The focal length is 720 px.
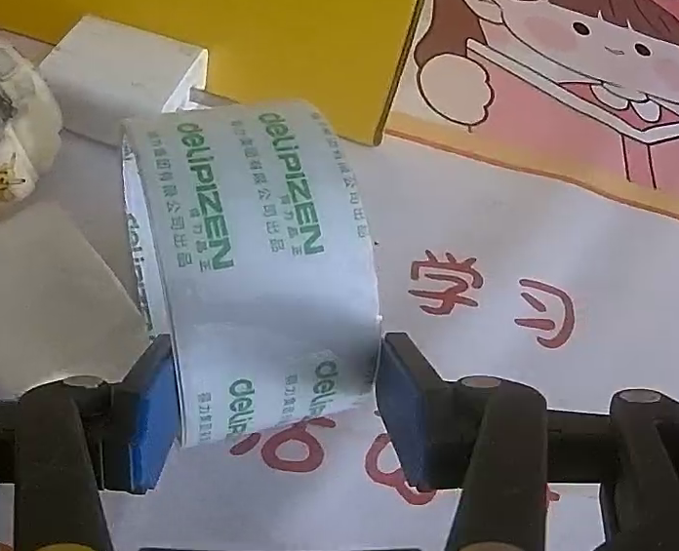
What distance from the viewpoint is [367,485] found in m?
0.200

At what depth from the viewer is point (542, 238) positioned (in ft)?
0.868

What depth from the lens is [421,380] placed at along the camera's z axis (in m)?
0.111

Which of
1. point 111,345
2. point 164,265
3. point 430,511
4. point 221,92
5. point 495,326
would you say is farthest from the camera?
point 221,92

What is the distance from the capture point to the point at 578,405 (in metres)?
0.227

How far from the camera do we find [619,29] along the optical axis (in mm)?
361

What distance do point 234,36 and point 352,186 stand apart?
0.131 metres

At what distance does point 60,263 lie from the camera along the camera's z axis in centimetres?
18.8

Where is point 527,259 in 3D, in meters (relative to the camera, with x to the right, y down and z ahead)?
(0.068, -0.005, 0.257)

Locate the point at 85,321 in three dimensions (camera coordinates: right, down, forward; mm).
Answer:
(-65, 13, 180)

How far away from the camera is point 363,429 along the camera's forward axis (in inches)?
8.21

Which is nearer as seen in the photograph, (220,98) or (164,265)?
(164,265)

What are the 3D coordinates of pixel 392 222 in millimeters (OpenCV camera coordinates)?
(19, -18, 256)

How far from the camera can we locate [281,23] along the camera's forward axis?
0.235m

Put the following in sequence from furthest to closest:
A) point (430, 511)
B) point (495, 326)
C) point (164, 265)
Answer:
point (495, 326) > point (430, 511) > point (164, 265)

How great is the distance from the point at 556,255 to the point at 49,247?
17.5 cm

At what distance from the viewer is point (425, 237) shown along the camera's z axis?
0.255 meters

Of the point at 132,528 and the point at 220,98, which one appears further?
the point at 220,98

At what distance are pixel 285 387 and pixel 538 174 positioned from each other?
0.180m

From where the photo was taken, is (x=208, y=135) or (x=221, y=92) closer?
(x=208, y=135)

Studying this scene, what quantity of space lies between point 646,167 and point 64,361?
0.249 meters

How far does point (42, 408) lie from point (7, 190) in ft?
0.464
